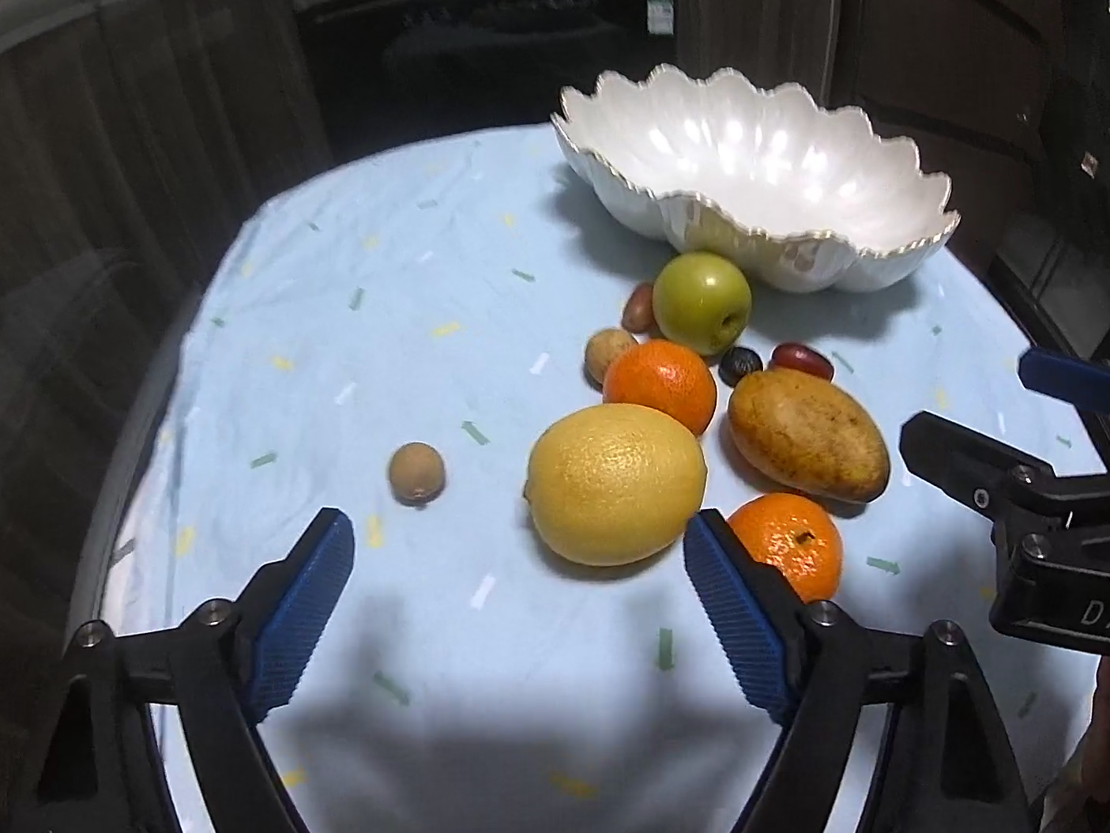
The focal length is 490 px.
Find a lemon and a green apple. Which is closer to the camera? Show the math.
Lemon: at (618, 476), depth ≈ 14.1 cm
Green apple: at (701, 299), depth ≈ 20.2 cm
Compare the depths: 14.1 < 20.2
Answer: lemon
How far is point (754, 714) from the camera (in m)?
0.120
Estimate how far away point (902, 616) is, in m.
0.128
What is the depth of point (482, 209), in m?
0.333
